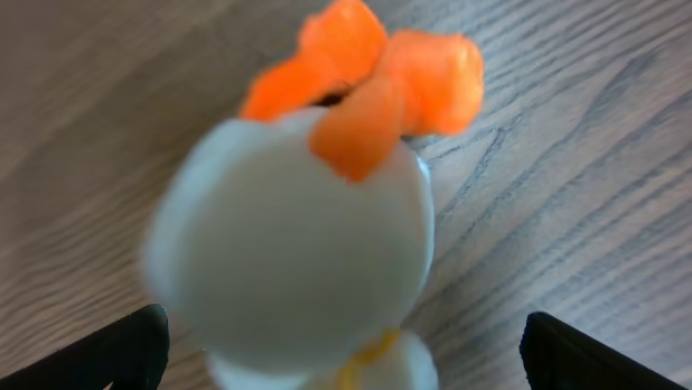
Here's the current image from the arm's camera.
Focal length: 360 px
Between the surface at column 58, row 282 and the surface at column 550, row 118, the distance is 221 millimeters.
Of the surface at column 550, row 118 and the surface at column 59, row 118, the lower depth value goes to the surface at column 550, row 118.
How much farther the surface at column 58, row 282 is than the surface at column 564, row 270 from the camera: 28 millimeters.
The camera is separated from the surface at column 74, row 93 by 149 millimeters.
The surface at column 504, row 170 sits 135 millimeters from the camera.
